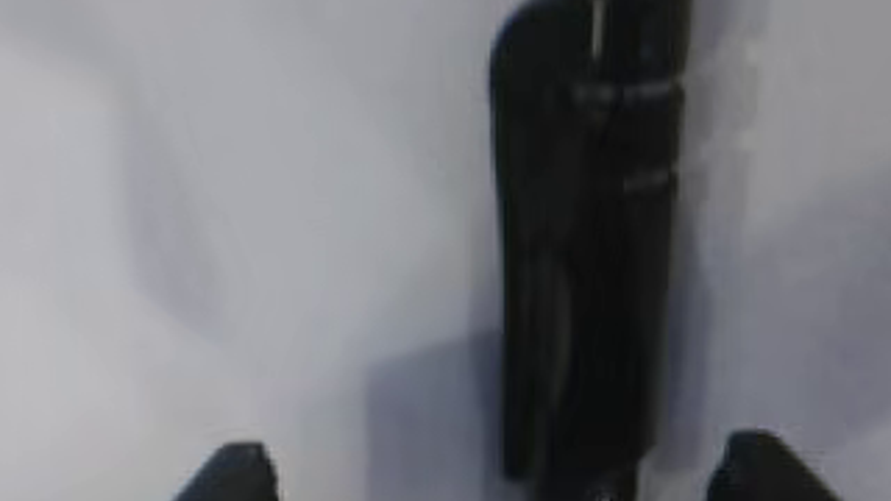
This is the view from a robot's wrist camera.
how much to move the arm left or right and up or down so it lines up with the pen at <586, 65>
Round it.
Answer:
Right 0.01 metres, up 0.04 metres.
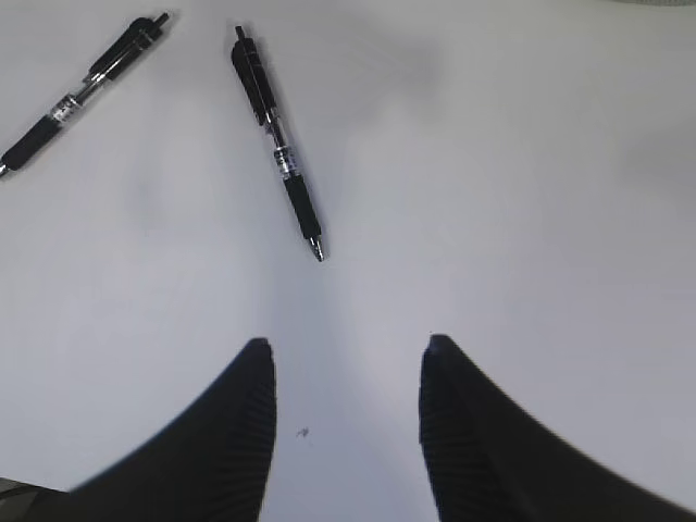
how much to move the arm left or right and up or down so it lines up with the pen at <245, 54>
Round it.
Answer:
Left 0.05 metres, up 0.04 metres.
